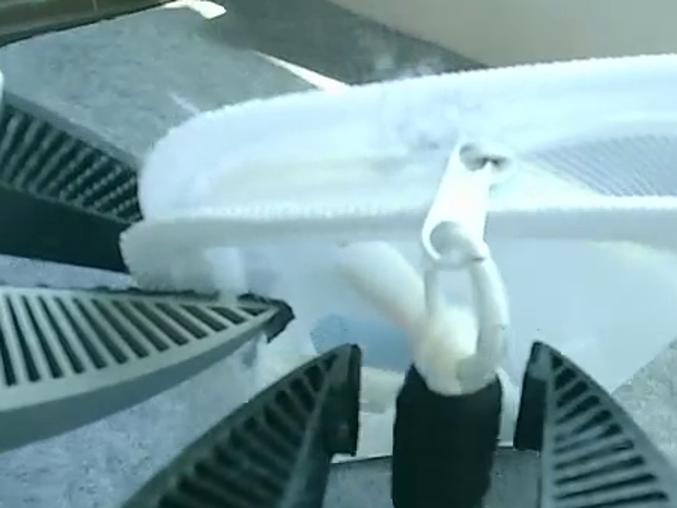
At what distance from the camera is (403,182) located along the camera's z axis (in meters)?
0.115

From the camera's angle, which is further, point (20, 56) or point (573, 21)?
point (20, 56)

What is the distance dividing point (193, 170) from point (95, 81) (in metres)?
0.522

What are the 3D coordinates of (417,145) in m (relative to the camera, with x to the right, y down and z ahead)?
(0.013, -0.019, 0.115)

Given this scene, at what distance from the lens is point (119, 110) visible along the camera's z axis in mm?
553

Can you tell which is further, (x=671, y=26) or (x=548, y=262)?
(x=671, y=26)

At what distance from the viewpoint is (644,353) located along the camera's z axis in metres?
0.167

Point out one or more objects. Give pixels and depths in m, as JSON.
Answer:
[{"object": "pouch wall", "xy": [604, 280], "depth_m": 0.136}]

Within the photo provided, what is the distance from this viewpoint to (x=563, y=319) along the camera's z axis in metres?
0.152

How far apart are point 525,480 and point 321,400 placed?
20.2 cm

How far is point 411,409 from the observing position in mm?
122

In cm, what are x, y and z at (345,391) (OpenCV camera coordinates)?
(0.1, 2.3, 11.7)

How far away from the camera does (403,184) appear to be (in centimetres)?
11.5

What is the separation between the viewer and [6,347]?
114 millimetres

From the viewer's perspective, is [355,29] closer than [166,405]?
No

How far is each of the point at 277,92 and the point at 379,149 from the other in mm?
474

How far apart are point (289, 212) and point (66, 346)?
4.3 centimetres

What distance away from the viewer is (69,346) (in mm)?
120
